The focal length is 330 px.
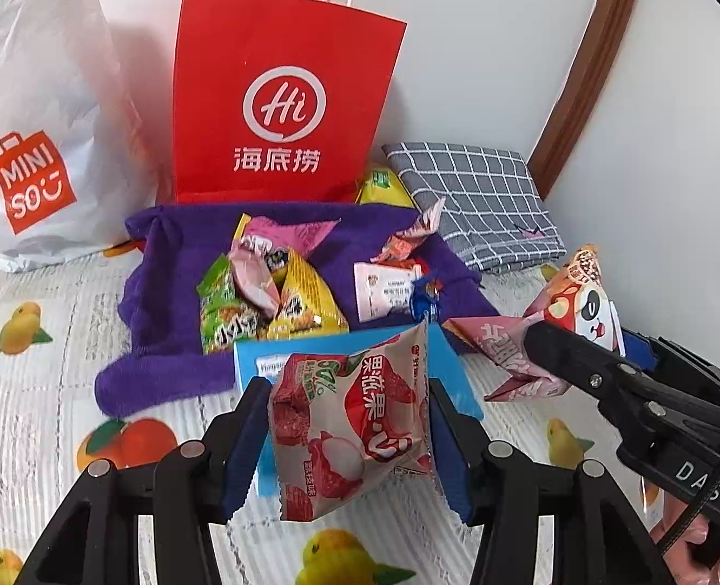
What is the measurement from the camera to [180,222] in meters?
0.321

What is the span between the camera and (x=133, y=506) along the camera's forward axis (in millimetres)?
56

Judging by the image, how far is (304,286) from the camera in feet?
0.819

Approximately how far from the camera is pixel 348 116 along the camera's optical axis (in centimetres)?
32.6

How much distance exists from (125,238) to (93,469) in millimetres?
329

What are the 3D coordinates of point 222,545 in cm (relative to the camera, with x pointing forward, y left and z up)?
(14.8, 8.3, -15.6)

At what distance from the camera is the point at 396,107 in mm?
450

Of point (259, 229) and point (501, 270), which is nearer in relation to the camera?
point (259, 229)

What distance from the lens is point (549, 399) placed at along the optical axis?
304 millimetres

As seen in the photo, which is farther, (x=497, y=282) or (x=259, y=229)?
(x=497, y=282)

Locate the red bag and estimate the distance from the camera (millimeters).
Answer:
(286, 98), 285 millimeters

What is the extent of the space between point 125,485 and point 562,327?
0.159 meters

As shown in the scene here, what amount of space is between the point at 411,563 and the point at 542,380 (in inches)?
6.09

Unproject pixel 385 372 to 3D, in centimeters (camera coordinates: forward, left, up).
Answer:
(11.2, -0.9, -2.7)

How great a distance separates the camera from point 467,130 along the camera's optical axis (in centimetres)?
52.5

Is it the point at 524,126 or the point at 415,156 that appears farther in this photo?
the point at 524,126

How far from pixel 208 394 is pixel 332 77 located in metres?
0.312

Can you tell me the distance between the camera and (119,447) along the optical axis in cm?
16.7
